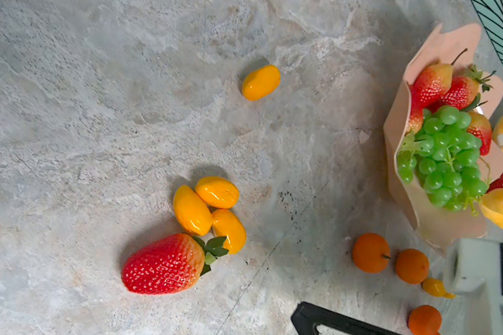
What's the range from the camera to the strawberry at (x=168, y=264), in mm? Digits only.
227
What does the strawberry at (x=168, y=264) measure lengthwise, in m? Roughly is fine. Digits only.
0.07
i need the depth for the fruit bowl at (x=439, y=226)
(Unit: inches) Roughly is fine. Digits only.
16
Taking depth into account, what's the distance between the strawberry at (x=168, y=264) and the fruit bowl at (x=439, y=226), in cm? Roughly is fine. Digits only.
37
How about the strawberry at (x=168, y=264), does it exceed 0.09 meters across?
No.
